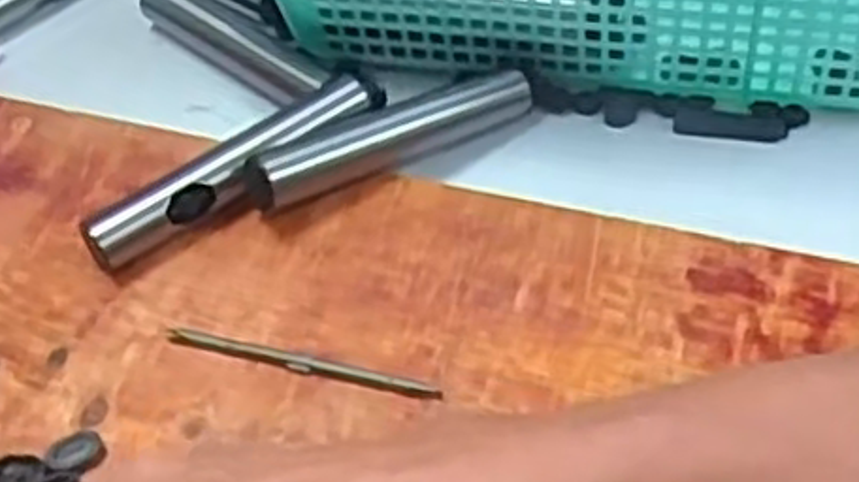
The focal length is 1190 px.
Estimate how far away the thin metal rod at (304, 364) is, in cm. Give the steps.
Edge pixels: (166, 337), (443, 394)
True size ≈ 11.3 cm
Size in pixels = √((443 − 166)² + (394 − 337)²) = 283 px
Distance = focal length × true size / size in pixels = 1190 × 11.3 / 283 = 47.5 cm
